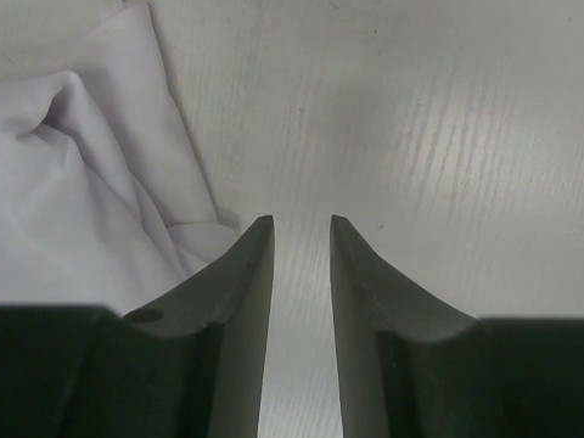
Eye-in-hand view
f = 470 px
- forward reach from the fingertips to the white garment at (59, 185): 6 centimetres
